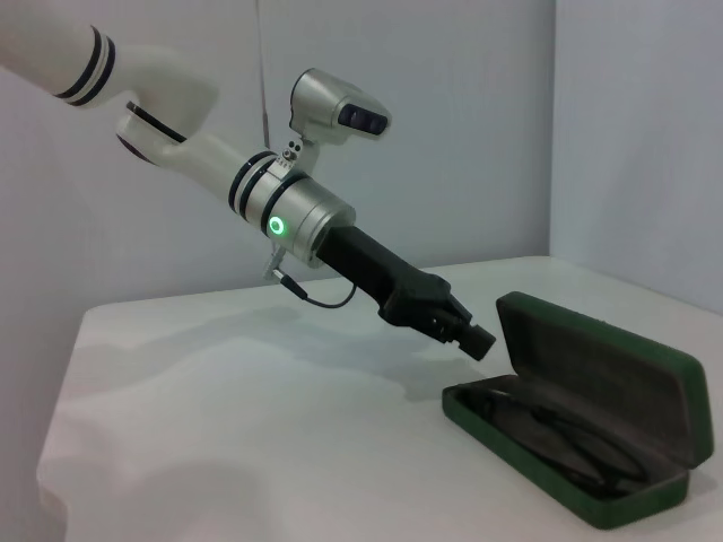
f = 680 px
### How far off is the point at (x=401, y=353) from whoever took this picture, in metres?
0.590 m

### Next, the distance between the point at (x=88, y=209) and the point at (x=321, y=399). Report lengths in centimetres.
37.2 cm

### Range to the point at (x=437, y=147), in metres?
0.872 m

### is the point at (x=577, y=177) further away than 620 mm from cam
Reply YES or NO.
YES

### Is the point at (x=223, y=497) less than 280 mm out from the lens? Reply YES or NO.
NO

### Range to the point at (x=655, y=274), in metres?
0.755 m

